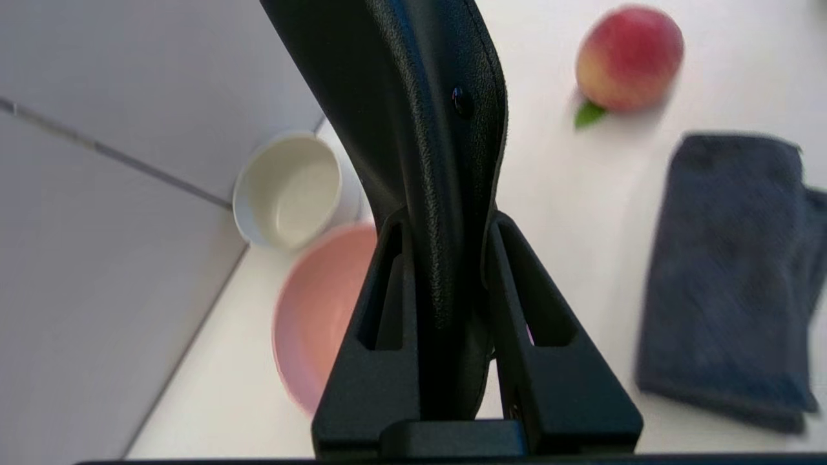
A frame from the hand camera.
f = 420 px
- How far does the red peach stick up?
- 7.6 centimetres
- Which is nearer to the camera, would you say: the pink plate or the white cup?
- the pink plate
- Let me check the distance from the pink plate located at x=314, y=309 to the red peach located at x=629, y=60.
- 30.9 centimetres
